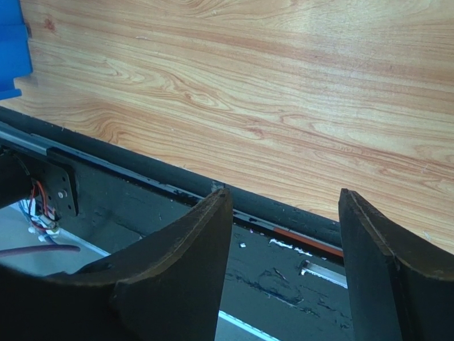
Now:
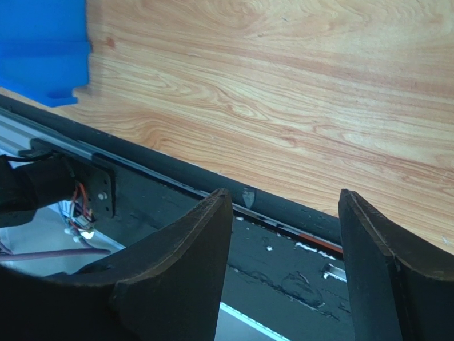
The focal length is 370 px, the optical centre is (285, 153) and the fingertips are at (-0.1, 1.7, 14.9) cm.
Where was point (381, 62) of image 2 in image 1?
[352, 43]
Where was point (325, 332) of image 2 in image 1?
[305, 328]
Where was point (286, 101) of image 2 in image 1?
[249, 88]
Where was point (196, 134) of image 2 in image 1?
[155, 126]
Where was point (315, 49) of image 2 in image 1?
[277, 29]
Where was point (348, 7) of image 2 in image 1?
out of view
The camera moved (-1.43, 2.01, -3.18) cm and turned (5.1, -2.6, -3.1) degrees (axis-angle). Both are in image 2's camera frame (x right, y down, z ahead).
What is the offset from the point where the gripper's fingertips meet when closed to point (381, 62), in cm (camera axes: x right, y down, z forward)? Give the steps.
Match in image 1: (352, 43)
Lens distortion: small
Corrected for the turn = (352, 43) rotated by (-5.1, 2.6, 3.1) degrees = (373, 81)
Shift in y = 81 - 62 = 19 px
Pixels from centre = 81 - 153 = -72 px
Depth = (focal length * move down - pixels from centre * move ahead) / shift = (370 * 2.01 - (-72) * (-3.18)) / 19 = (743.7 - 228.96) / 19 = 514.74 / 19 = 27.1 cm
Right of the camera = (x - centre x) * depth / focal length = (381 - 285) * 27.1 / 370 = 7.0 cm
Down from the camera = (y - centre y) * depth / focal length = (62 - 153) * 27.1 / 370 = -6.7 cm
From the fingertips = (right, down, depth) - fingertips = (7.0, -6.7, 27.1) - (-0.1, 1.7, 14.9) = (7.1, -8.4, 12.2) cm
If I closed now, would that point be between the fingertips? no
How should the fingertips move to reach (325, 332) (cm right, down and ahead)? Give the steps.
Match in image 1: (305, 328)
Lens distortion: small
Corrected for the turn = (305, 328) rotated by (-5.1, 2.6, 3.1) degrees = (312, 372)
Shift in y = 372 - 332 = 40 px
Pixels from centre = 372 - 153 = 219 px
Depth = (focal length * move down - pixels from centre * move ahead) / shift = (370 * 2.01 - 219 * (-3.18)) / 40 = (743.7 - (-696.42)) / 40 = 1440.12 / 40 = 36.0 cm
Right of the camera = (x - centre x) * depth / focal length = (325 - 285) * 36.0 / 370 = 3.9 cm
Down from the camera = (y - centre y) * depth / focal length = (332 - 153) * 36.0 / 370 = 17.4 cm
From the fingertips = (right, down, depth) - fingertips = (3.9, 17.4, 36.0) - (-0.1, 1.7, 14.9) = (4.0, 15.7, 21.1) cm
If I closed now, would that point be between the fingertips? no
